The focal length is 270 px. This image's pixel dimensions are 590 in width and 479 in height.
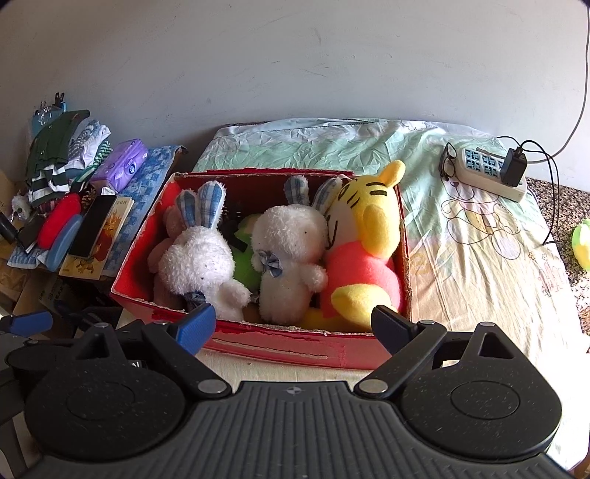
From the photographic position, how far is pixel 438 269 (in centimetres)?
37.5

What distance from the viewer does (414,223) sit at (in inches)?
17.10

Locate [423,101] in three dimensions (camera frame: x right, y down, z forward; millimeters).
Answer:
(327, -352, 581)

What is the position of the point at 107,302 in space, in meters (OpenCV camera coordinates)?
(-0.880, 0.293, 1.053)

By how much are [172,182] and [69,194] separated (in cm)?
48.8

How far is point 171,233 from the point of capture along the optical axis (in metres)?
0.313

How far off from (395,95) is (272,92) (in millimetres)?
310

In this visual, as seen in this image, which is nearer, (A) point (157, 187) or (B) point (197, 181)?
(B) point (197, 181)

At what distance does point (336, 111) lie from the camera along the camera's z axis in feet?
2.121

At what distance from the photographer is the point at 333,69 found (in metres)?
0.559

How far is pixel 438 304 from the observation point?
342 mm

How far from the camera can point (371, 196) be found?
253 millimetres

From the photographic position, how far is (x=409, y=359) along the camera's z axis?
6.8cm

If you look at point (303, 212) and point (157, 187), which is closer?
point (303, 212)

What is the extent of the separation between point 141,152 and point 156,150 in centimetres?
5.4

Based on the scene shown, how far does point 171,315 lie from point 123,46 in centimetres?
75.8

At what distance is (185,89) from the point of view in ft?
2.064

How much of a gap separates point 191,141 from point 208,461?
862 millimetres

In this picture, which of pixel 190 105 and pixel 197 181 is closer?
pixel 197 181

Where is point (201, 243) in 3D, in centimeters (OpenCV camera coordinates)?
(-9.0, 0.4, 25.5)

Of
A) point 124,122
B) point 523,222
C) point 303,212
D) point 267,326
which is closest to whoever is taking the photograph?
point 267,326

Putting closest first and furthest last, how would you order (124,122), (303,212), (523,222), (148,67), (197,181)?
1. (303,212)
2. (197,181)
3. (523,222)
4. (148,67)
5. (124,122)

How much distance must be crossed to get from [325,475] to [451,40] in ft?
2.411
